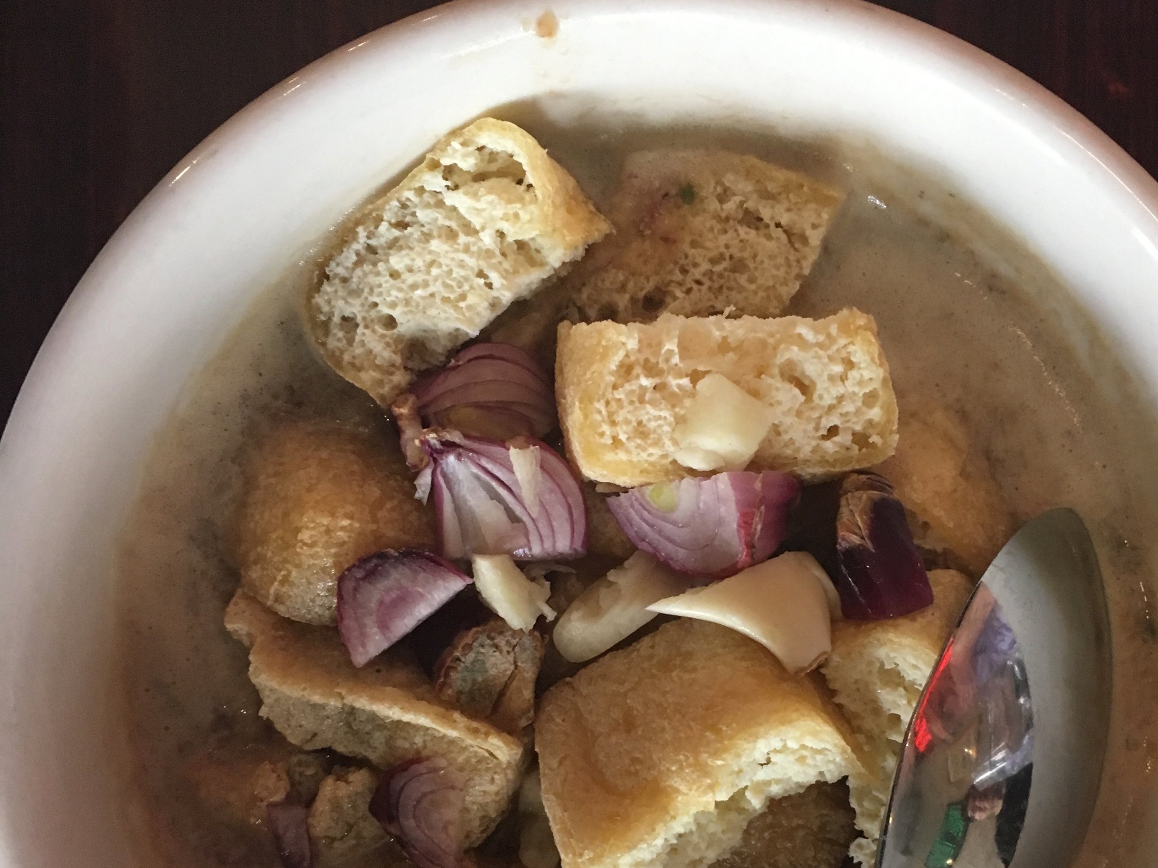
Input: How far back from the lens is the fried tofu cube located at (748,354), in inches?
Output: 8.5
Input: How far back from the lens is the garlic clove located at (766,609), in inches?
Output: 8.5
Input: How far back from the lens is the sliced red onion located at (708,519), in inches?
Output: 8.6
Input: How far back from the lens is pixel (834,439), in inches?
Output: 8.7
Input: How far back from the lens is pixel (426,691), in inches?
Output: 8.8
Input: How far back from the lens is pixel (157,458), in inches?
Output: 8.8
